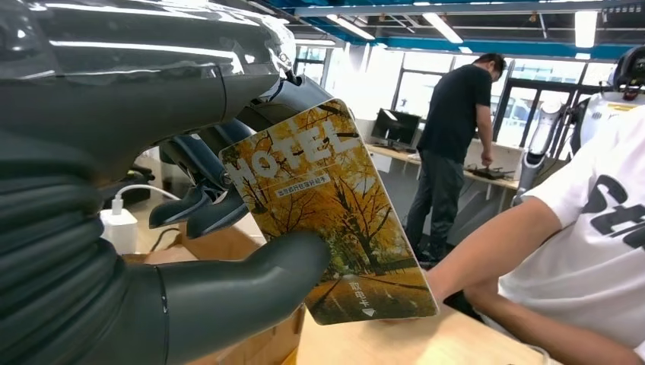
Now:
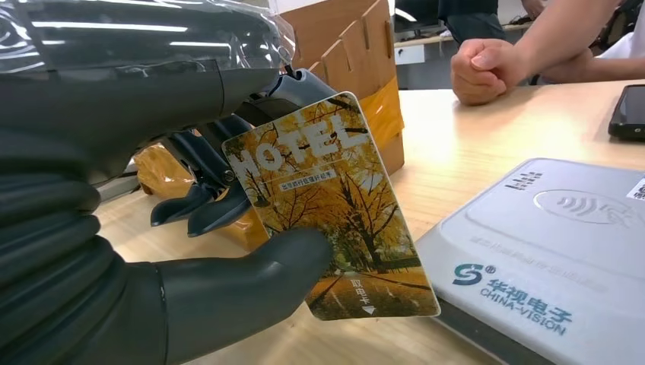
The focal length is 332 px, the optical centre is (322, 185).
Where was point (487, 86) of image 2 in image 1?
hidden
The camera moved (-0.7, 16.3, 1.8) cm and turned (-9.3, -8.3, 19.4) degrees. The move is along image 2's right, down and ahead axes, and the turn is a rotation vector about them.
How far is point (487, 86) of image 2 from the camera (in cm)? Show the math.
Same point in image 1: hidden, so can't triangulate
Estimated depth ≈ 39.4 cm
